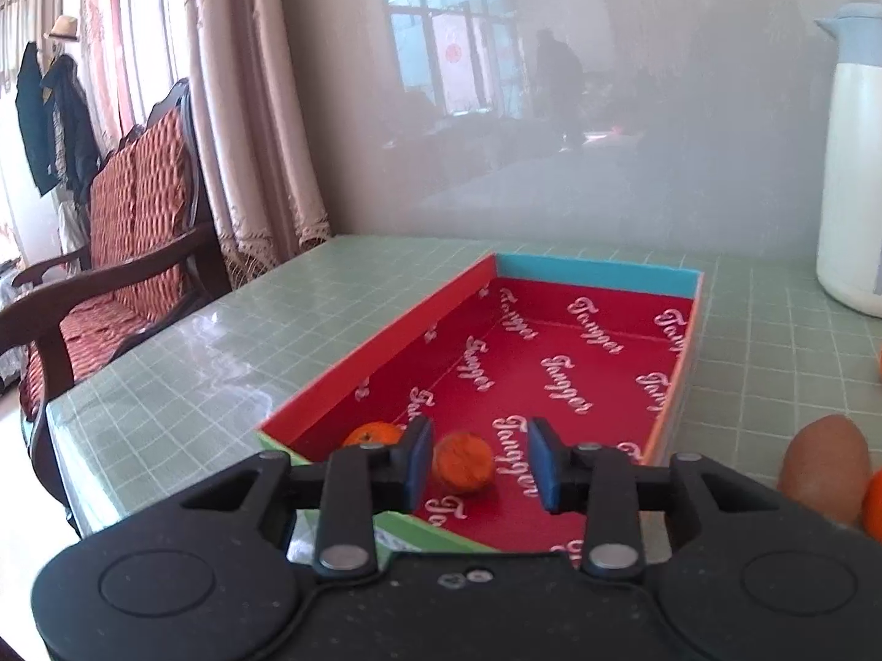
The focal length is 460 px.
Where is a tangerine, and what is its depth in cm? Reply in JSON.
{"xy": [464, 462], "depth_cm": 21.1}
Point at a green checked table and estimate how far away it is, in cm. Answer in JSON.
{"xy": [185, 387], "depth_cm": 34.8}
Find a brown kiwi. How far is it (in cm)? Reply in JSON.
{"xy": [826, 466], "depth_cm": 13.7}
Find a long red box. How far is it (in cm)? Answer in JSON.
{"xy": [614, 332], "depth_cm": 33.1}
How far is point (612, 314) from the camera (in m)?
0.328
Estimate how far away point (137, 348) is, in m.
0.433
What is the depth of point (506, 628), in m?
0.044
